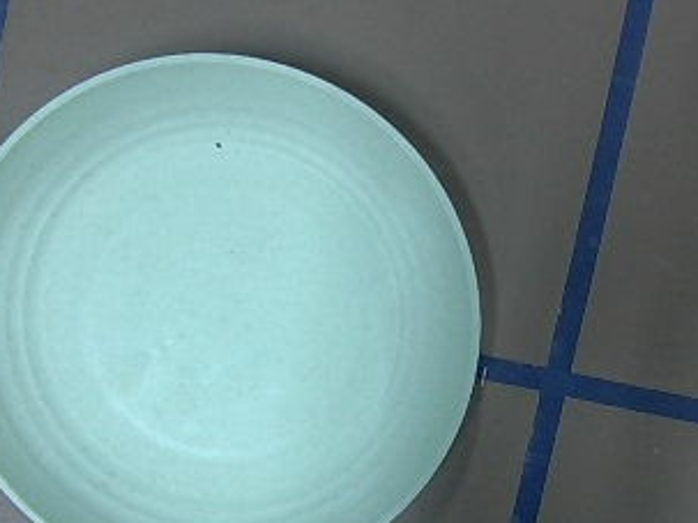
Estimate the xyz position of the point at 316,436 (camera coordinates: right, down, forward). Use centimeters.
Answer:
(-1.3, 7.1, 43.1)

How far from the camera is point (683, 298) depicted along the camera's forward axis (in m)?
0.420

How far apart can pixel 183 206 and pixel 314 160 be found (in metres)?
0.055

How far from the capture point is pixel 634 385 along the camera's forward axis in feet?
1.389

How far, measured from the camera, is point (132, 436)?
1.430 feet

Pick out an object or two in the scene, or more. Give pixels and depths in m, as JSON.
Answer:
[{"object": "plate", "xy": [210, 344], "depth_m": 0.432}]

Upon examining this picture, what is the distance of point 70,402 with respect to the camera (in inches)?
17.14

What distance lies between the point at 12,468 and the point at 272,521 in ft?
0.333

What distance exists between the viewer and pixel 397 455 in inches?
16.50

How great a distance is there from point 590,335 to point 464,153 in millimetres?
89

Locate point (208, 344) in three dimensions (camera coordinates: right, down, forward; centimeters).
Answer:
(-5.6, 3.3, 43.2)

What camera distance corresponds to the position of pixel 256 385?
431 mm

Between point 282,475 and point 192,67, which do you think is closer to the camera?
point 192,67

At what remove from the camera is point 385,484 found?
41.8cm

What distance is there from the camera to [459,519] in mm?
431

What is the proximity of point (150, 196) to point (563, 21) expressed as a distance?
0.578 ft
